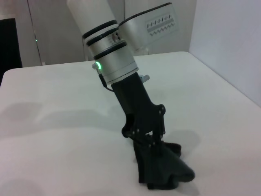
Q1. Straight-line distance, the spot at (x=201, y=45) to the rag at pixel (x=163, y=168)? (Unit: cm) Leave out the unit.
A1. 51.7

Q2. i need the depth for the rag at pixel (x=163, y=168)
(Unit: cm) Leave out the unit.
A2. 36.7

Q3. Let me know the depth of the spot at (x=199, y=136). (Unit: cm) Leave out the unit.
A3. 49.6

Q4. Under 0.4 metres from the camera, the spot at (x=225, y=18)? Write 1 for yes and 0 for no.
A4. 0

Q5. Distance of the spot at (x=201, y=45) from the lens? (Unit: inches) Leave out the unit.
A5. 30.5

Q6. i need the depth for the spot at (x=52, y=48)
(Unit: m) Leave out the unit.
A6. 1.835

